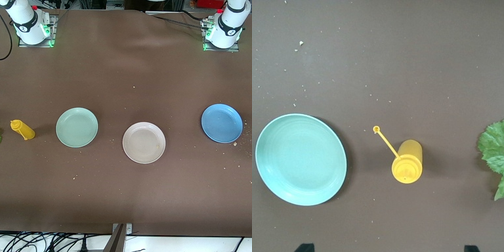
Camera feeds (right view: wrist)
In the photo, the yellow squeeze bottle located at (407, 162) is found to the right of the gripper.
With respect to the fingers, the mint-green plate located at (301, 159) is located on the left.
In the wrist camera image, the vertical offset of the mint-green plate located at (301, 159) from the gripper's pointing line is 12 mm up.
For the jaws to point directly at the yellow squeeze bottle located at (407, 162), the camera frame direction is up.
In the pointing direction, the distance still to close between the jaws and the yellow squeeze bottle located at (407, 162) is 228 mm.
